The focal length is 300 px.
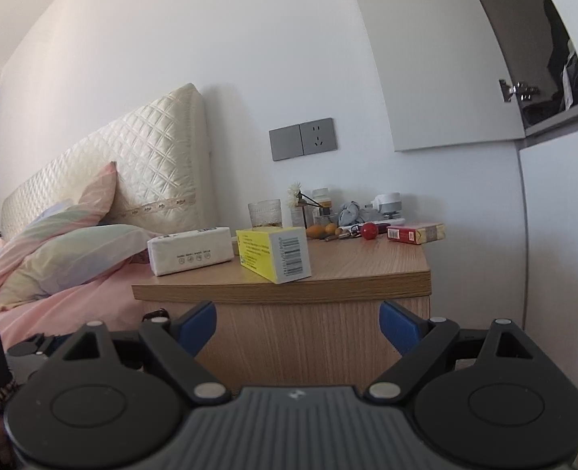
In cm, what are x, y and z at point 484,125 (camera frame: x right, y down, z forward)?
(46.0, -26.0, 56.4)

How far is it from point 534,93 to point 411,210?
465 millimetres

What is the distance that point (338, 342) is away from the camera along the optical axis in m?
0.299

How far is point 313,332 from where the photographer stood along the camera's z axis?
308mm

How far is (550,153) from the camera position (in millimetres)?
403

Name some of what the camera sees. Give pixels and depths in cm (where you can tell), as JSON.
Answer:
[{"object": "yellow box", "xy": [273, 254], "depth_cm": 28.8}, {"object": "nightstand", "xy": [373, 265]}]

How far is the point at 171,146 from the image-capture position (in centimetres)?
73.2

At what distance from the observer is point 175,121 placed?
2.414 ft

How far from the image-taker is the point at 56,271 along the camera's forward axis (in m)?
0.441

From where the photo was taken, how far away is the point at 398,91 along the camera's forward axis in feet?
2.057

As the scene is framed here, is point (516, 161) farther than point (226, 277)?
Yes

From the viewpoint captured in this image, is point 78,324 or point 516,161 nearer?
point 78,324

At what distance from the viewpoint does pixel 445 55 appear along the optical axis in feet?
1.848

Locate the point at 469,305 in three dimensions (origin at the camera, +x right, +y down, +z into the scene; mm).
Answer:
(463, 183, 655)

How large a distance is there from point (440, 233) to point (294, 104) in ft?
1.751

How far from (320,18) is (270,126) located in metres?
0.354

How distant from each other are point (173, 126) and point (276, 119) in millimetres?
283

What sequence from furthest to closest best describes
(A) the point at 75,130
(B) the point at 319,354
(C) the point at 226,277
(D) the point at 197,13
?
1. (A) the point at 75,130
2. (D) the point at 197,13
3. (C) the point at 226,277
4. (B) the point at 319,354
